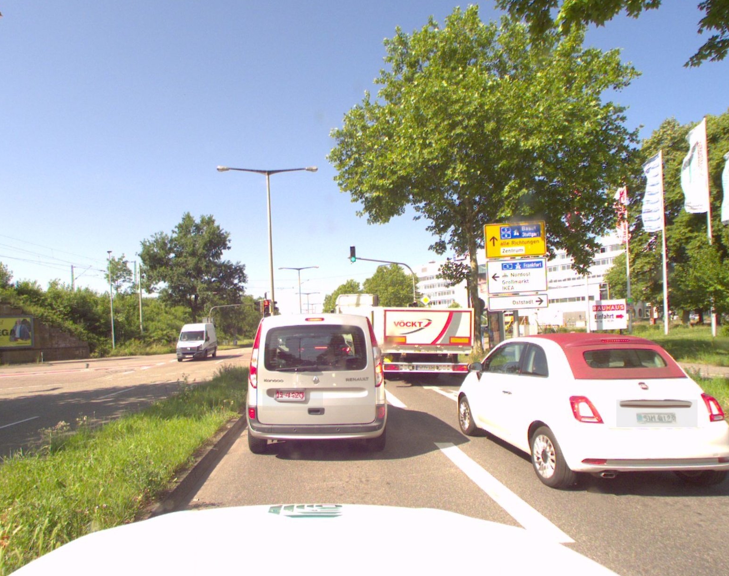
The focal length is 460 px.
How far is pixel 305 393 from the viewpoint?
5.41 meters

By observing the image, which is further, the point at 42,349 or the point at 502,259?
the point at 42,349

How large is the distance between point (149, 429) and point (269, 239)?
18967mm

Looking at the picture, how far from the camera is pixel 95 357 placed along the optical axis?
127ft

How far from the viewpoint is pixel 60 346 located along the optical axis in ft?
123

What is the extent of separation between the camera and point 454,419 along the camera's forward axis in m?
7.97

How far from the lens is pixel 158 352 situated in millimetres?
44408

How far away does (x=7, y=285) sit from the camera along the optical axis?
38.4 m

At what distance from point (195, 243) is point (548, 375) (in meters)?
71.4

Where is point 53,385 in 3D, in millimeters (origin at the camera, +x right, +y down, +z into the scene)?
(-13082, 3965, 17096)

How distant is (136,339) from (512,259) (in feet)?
135

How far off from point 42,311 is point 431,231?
36.2 metres

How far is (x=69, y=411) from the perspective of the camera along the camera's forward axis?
9.48m

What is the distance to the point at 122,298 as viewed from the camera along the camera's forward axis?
52.6 m

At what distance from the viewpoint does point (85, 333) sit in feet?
133

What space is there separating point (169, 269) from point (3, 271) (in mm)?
29039

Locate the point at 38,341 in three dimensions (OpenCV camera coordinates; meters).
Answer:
(-28.99, 4.57, 36.31)

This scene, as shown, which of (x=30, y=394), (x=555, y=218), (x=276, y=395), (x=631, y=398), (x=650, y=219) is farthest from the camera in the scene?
(x=650, y=219)

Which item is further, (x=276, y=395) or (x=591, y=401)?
(x=276, y=395)

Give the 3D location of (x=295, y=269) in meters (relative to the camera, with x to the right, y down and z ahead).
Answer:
(-9.59, -2.33, 59.86)

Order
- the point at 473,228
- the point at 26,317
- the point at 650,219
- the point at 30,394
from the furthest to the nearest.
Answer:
the point at 26,317 → the point at 650,219 → the point at 473,228 → the point at 30,394

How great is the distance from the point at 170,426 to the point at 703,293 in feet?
62.1

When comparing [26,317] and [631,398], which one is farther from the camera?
[26,317]
